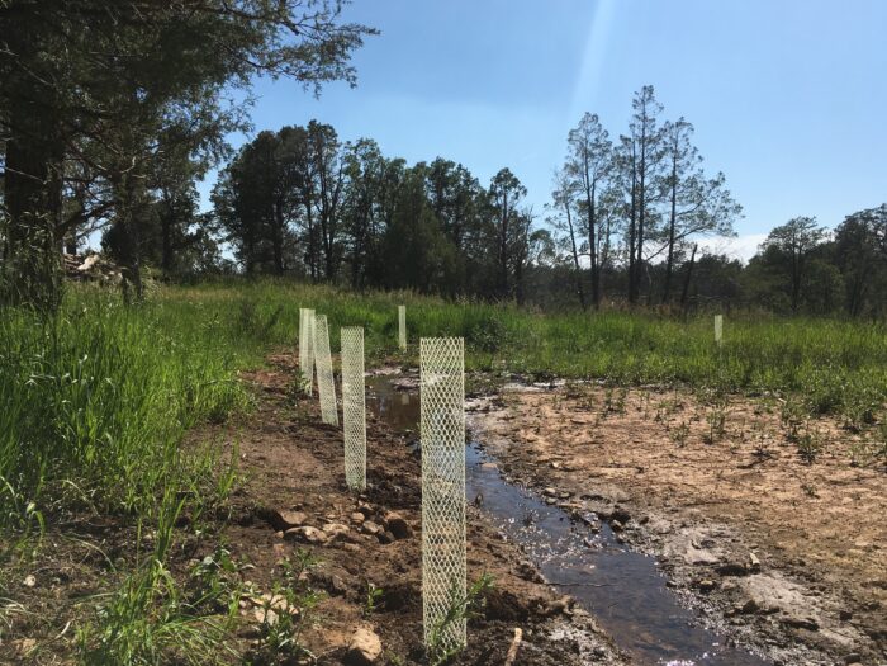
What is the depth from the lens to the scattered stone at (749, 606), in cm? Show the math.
Opposite edges: (736, 613), (756, 601)
Physical size parallel to the image plane ≈ 11.3 cm
Size in the image = √((756 − 736)² + (613 − 601)²) = 23 px
Focal length ≈ 630 px
Distance = focal length × physical size / size in the image = 630 × 11.3 / 23 = 309.5 cm
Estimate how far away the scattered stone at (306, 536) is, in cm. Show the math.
Opposite edges: (284, 532), (329, 539)
Physical size parallel to the image plane ≈ 23.0 cm
Size in the image = √((329 − 284)² + (539 − 532)²) = 46 px
Distance = focal length × physical size / size in the image = 630 × 23.0 / 46 = 315.0 cm
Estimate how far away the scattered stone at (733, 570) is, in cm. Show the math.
Opposite edges: (715, 569), (750, 569)
Physical size parallel to the image plane ≈ 18.7 cm
Size in the image = 750 − 715 = 35 px
Distance = focal length × physical size / size in the image = 630 × 18.7 / 35 = 336.6 cm
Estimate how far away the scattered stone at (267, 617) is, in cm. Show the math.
Opposite edges: (253, 613), (279, 617)
Physical size parallel to the image plane ≈ 9.7 cm
Size in the image = √((279 − 253)² + (617 − 613)²) = 26 px
Distance = focal length × physical size / size in the image = 630 × 9.7 / 26 = 235.0 cm
